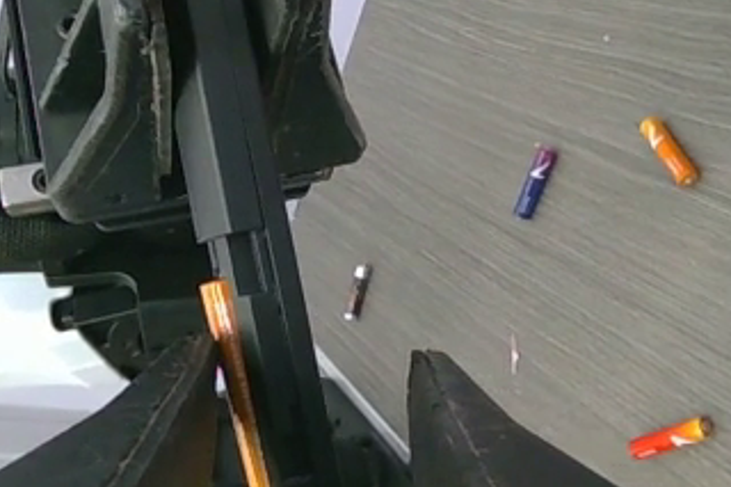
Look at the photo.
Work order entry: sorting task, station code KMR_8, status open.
Query: The spot near (x=211, y=46) — how far ahead of the fingertips along the approach axis? Answer in cm.
Result: 2.0 centimetres
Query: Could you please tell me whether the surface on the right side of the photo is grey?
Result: Yes, the surface on the right side is grey.
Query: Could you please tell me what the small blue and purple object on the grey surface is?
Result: A battery
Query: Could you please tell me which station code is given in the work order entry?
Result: The station code given in the work order entry is KMR_8.
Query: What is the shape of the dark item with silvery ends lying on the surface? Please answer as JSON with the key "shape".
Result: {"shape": "cylinder"}
